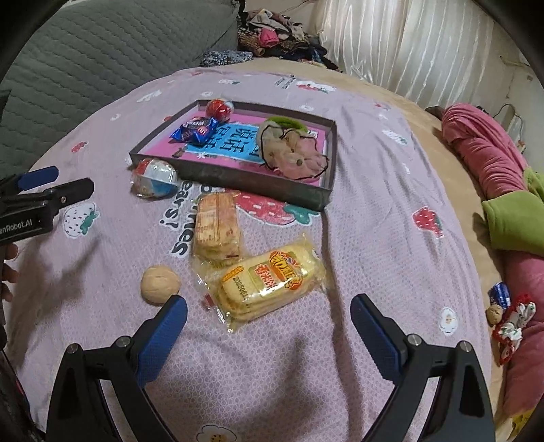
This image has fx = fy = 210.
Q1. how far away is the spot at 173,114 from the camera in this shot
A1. 0.390 m

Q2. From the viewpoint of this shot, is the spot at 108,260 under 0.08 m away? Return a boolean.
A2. False

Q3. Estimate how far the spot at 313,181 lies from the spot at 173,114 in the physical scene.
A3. 0.377 m

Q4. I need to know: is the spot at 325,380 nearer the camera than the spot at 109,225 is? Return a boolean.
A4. True

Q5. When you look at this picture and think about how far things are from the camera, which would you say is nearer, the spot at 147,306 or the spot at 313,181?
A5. The spot at 147,306

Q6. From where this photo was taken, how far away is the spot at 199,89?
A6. 0.487 m

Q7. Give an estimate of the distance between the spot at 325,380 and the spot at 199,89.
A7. 0.713 m

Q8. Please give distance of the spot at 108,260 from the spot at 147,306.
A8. 0.078 m

